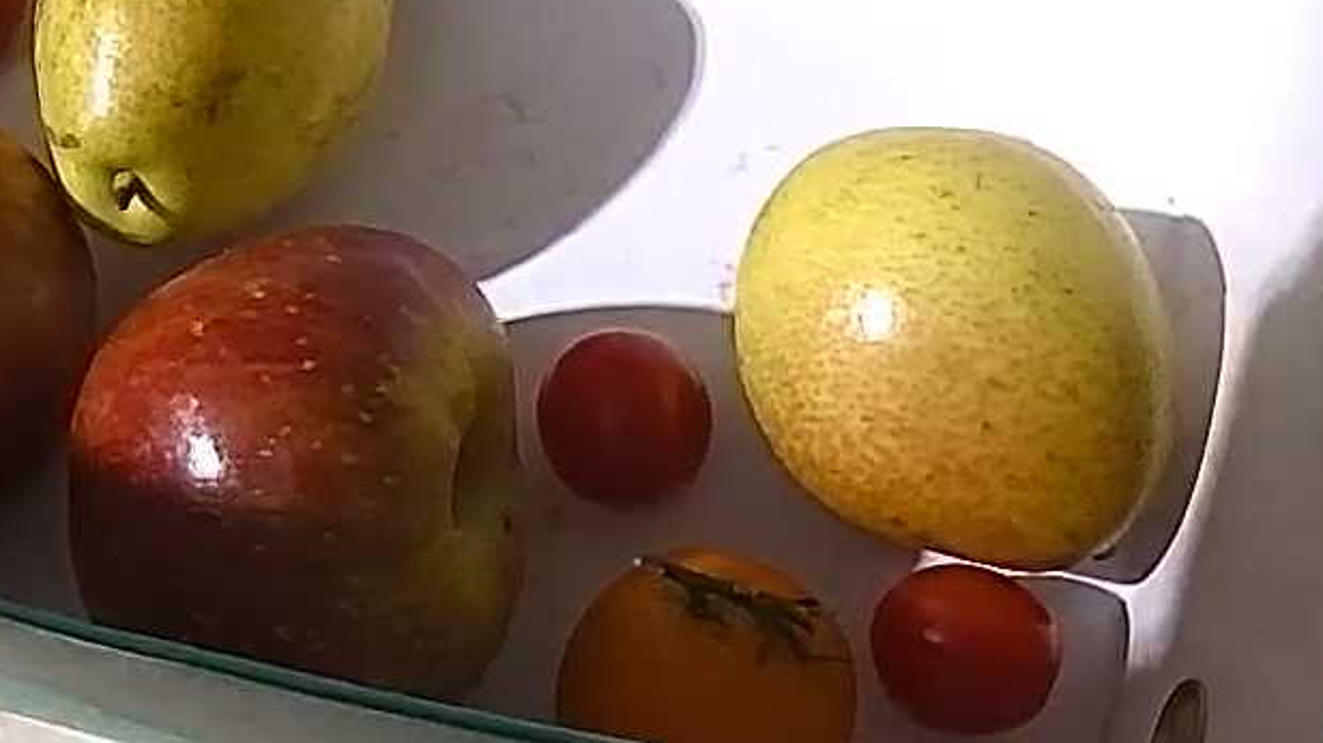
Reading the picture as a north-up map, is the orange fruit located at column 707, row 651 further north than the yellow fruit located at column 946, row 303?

No.

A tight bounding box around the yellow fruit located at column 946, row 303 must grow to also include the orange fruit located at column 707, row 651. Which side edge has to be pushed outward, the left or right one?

Left.

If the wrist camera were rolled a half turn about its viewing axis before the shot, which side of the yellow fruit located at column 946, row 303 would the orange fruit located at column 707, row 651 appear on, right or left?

Right.

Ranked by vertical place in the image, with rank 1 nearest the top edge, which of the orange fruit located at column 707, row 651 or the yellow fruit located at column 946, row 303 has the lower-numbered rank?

The yellow fruit.

